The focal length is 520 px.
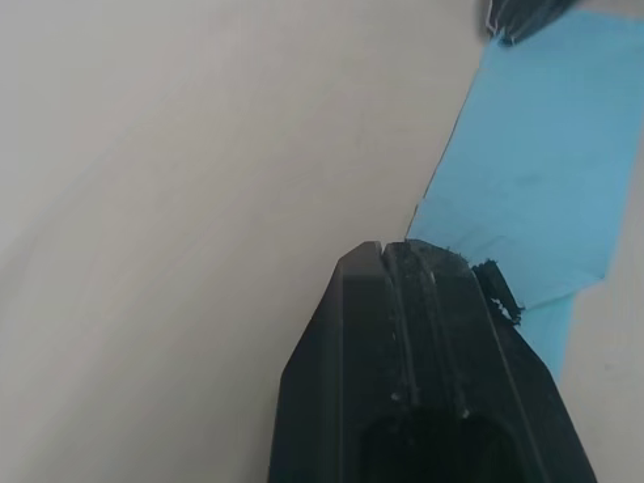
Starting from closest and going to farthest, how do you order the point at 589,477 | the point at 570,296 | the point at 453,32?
the point at 589,477 → the point at 570,296 → the point at 453,32

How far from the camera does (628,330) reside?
9.6cm

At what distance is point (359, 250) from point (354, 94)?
60mm

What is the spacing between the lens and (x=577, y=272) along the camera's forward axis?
0.099m

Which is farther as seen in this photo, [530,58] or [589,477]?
[530,58]

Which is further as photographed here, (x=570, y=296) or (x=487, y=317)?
(x=570, y=296)

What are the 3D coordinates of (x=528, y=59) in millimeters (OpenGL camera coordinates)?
(51, 45, -123)

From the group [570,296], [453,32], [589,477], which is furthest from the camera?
[453,32]

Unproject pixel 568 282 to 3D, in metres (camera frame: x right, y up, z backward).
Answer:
(0.048, -0.008, -0.098)

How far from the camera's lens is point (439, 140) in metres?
0.123

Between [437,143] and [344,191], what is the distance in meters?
0.026

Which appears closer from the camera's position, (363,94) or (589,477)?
(589,477)

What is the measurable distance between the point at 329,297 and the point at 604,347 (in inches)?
2.29

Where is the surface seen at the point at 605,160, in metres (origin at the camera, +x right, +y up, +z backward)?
(0.063, 0.018, -0.110)

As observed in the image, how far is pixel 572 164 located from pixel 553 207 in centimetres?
1.3

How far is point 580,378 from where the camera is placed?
3.66 inches

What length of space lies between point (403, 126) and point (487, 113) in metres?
0.020

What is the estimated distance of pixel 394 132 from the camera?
0.124m

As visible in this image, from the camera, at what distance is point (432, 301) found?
0.067 m

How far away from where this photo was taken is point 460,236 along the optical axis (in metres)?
0.104

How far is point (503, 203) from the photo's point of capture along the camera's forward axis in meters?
0.107

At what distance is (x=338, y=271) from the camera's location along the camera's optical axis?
0.247 ft
